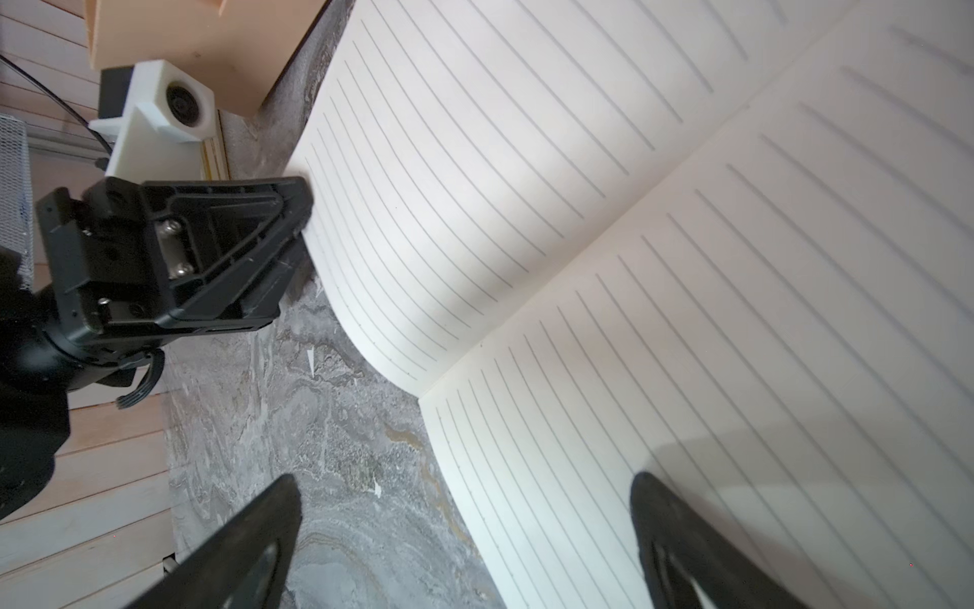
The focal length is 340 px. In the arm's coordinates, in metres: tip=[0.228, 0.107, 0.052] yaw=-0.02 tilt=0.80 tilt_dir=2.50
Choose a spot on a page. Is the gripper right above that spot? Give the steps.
Page: pixel (745, 349)
Where the gripper would land: (543, 444)
Offset right in the picture ≈ 0.058 m
Offset up in the picture ≈ 0.039 m
Picture right, in the arm's axes = (cos(yaw), sin(yaw)) = (cos(-0.02), sin(-0.02)) = (1.000, -0.020)
Picture up, in the arm's axes = (-sin(yaw), cos(yaw)) = (0.020, 1.000)
Move = offset right * picture right + offset up * picture up = 0.058 * (1.000, -0.020) + 0.039 * (0.020, 1.000) = (0.059, 0.038) m
Target = tip + move = (0.228, 0.107) + (0.059, 0.038) = (0.287, 0.145) m
Length of the move = sqrt(0.059^2 + 0.038^2) = 0.070 m
Lined up (within 0.02 m)? 0.070 >= 0.02, so no
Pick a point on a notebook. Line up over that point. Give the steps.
Notebook: pixel (640, 229)
Where the gripper would land: (543, 444)
Offset right in the picture ≈ 0.034 m
Offset up in the picture ≈ 0.070 m
Picture right, in the arm's axes = (cos(yaw), sin(yaw)) = (cos(-0.02), sin(-0.02)) = (1.000, -0.020)
Picture up, in the arm's axes = (-sin(yaw), cos(yaw)) = (0.020, 1.000)
Move = offset right * picture right + offset up * picture up = 0.034 * (1.000, -0.020) + 0.070 * (0.020, 1.000) = (0.035, 0.069) m
Target = tip + move = (0.228, 0.107) + (0.035, 0.069) = (0.263, 0.176) m
Length of the move = sqrt(0.035^2 + 0.069^2) = 0.077 m
Lined up before the move (within 0.02 m)? 0.077 >= 0.02, so no
